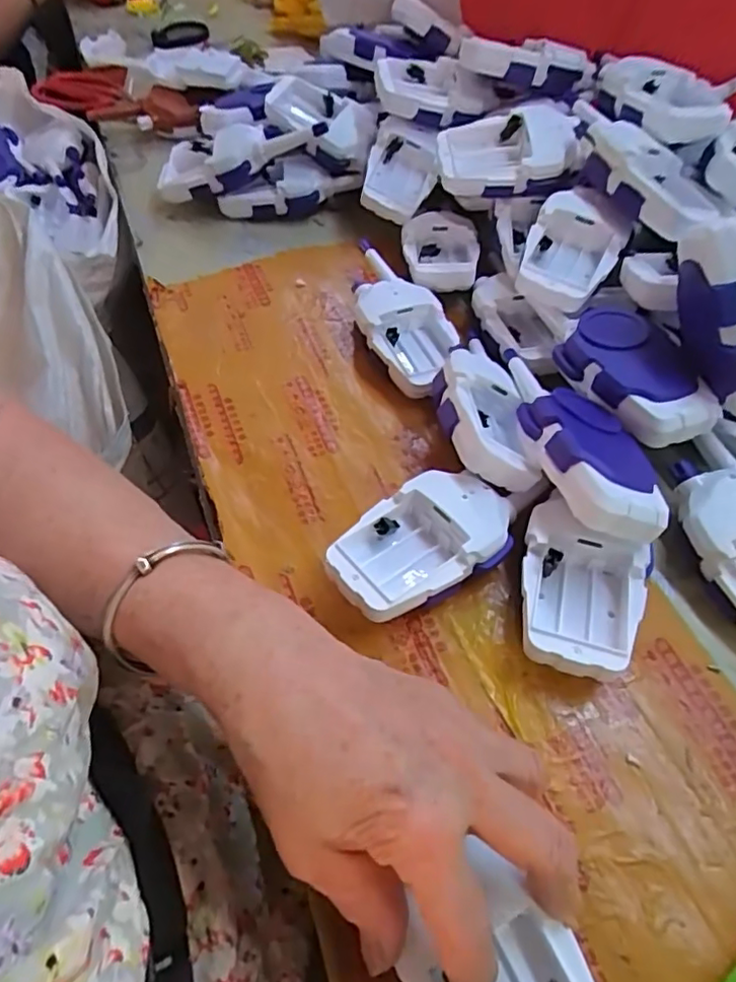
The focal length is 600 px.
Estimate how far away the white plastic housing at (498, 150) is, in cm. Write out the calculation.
Edge pixels: (437, 157), (578, 144)
Actual size ≈ 11.1 cm
Size in pixels = √((578 - 437)² + (157 - 144)²) = 142 px
Depth = focal length · actual size / size in pixels = 600 · 11.1 / 142 = 46.9 cm
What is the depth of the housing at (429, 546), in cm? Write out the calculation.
Edge pixels: (345, 597), (493, 490)
Actual size ≈ 10.4 cm
Size in pixels = √((493 - 345)² + (597 - 490)²) = 183 px
Depth = focal length · actual size / size in pixels = 600 · 10.4 / 183 = 34.1 cm
